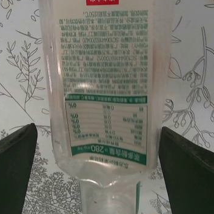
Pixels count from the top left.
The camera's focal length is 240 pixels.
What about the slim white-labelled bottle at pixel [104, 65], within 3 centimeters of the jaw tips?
nope
